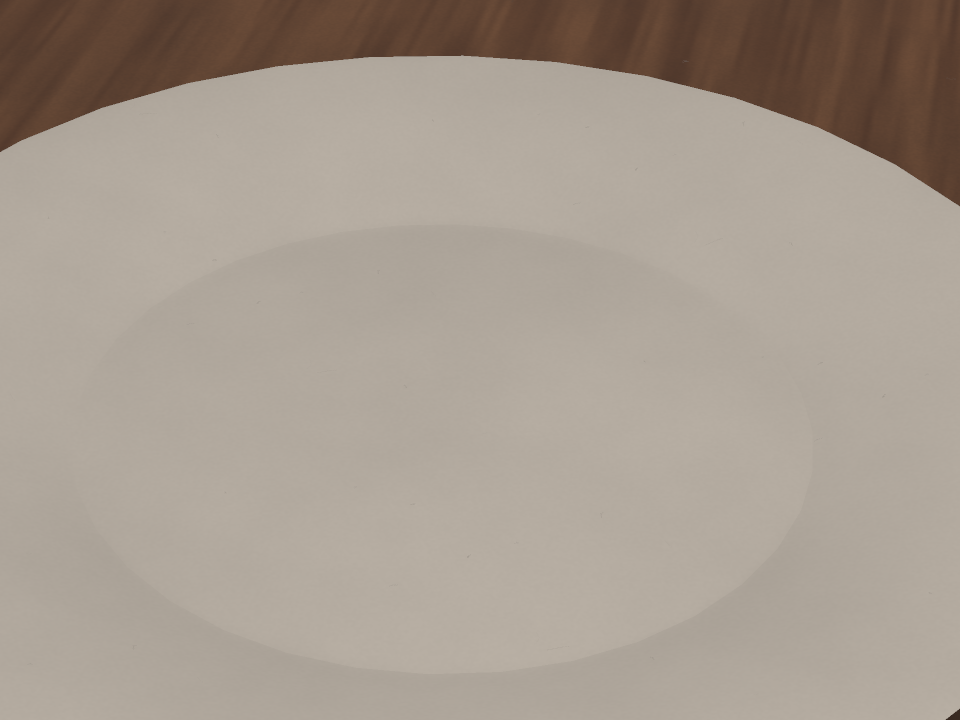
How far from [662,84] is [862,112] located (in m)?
0.05

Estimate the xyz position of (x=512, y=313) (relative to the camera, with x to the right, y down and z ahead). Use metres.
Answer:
(0.006, -0.009, 0.456)

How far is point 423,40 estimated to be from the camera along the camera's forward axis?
0.56 metres

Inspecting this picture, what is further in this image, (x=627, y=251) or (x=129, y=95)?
(x=129, y=95)

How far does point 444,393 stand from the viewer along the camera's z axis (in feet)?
1.43

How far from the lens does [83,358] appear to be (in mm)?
440

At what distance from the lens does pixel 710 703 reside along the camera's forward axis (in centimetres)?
35.9

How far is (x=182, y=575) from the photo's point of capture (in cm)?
39.2

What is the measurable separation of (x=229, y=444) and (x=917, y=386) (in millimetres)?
124

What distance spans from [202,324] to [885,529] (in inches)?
5.40

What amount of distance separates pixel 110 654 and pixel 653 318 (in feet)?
0.45

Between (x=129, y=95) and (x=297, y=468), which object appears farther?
(x=129, y=95)

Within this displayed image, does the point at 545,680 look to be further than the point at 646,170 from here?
No

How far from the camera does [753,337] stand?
1.479 feet

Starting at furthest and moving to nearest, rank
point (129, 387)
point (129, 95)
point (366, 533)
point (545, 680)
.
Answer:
point (129, 95), point (129, 387), point (366, 533), point (545, 680)

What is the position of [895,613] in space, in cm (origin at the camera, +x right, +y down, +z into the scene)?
(6.6, 4.0, 37.5)

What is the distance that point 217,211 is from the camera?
1.563ft

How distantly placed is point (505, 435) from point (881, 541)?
0.234 feet

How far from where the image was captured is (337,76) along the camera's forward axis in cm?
50.8

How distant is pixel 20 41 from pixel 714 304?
0.619ft

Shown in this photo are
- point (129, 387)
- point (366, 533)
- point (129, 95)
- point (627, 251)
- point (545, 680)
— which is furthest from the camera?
point (129, 95)

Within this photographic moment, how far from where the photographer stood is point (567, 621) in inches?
15.12

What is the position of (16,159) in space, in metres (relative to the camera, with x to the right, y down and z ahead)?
(-0.093, -0.040, 0.476)
